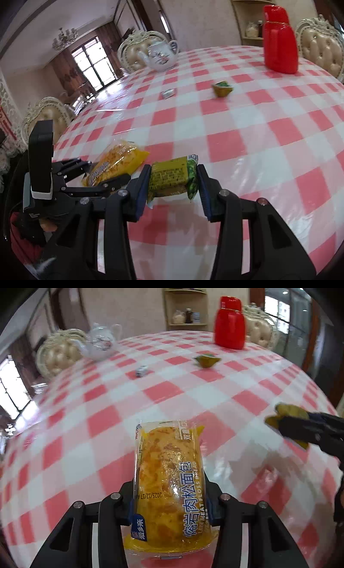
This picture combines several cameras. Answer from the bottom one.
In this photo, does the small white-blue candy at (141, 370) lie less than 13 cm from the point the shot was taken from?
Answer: No
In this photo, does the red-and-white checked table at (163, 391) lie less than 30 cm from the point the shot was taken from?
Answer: Yes
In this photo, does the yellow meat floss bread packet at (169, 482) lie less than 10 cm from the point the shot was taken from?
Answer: Yes
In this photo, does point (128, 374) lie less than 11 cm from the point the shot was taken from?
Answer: No
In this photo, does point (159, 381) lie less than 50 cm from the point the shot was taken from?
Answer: Yes
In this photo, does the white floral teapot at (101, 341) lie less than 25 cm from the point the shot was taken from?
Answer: No
